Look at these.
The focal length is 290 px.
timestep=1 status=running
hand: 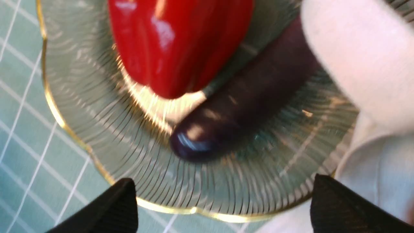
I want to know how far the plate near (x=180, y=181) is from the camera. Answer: The depth is 0.201 metres.
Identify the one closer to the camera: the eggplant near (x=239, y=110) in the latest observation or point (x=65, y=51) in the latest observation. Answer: The eggplant near (x=239, y=110) in the latest observation is closer.
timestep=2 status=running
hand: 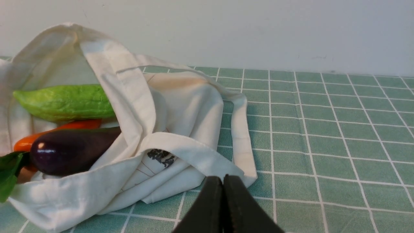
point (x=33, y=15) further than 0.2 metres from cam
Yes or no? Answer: Yes.
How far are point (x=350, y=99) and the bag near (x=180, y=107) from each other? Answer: It's about 0.276 metres.
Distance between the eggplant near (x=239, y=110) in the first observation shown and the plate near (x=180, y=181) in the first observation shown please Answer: Just about 0.072 metres.
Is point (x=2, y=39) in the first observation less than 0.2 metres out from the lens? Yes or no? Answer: No.
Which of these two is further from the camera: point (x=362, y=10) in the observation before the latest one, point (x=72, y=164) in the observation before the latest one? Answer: The more distant is point (x=72, y=164) in the observation before the latest one.
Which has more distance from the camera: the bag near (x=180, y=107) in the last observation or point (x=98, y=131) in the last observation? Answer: The bag near (x=180, y=107) in the last observation is deeper.
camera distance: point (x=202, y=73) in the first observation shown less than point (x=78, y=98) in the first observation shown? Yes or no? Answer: Yes.
